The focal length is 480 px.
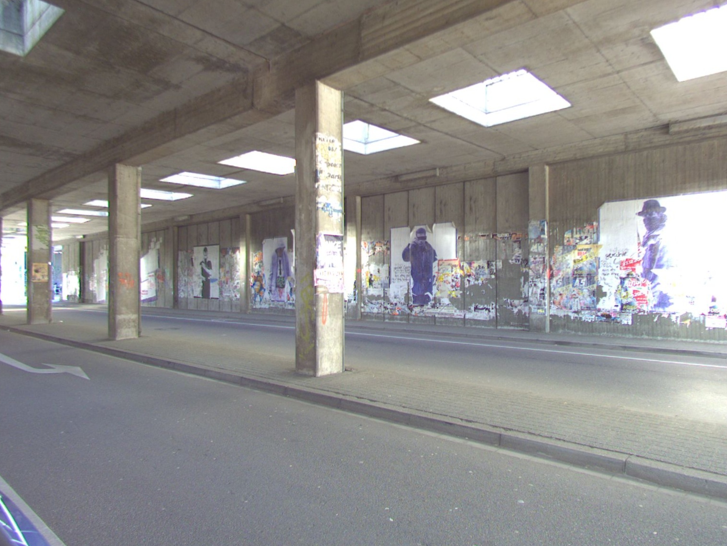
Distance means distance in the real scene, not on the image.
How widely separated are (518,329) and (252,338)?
7425 mm

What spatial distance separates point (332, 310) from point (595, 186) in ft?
28.4

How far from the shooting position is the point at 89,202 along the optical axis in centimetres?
2067

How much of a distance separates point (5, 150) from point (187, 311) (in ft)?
47.8

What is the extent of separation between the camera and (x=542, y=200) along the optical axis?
12.7m

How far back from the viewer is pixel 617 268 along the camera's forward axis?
1161cm

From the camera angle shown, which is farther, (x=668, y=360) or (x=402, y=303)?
(x=402, y=303)

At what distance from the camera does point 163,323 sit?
19.5m

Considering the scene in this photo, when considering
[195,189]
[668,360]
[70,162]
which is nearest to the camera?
[668,360]

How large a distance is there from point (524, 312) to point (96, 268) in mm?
32901

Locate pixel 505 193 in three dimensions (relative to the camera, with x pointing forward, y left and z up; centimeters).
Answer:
(1371, -413, 225)

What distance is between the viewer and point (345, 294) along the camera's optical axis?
7087 mm

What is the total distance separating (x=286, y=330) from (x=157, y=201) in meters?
9.23

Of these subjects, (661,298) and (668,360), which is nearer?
(668,360)

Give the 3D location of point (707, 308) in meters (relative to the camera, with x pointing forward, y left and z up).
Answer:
(10.36, -7.70, -0.78)

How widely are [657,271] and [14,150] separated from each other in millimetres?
16353

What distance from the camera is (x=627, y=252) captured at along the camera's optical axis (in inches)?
450

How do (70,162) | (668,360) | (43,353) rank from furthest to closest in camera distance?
(70,162)
(43,353)
(668,360)

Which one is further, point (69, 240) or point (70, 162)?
point (69, 240)

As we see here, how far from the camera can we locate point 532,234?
12893mm

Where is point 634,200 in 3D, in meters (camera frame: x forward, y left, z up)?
(11.36, -6.63, 1.73)

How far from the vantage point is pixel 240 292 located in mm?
22423

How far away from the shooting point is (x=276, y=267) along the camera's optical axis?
2112 cm
